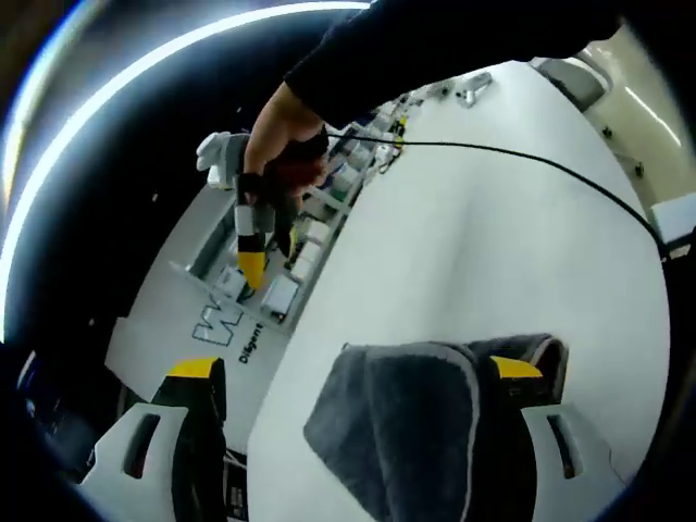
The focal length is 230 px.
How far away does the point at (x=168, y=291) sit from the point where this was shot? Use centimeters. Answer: roughly 215.6cm
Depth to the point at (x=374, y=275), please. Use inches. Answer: roughly 19.2in
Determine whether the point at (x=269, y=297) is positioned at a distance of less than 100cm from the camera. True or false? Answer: false
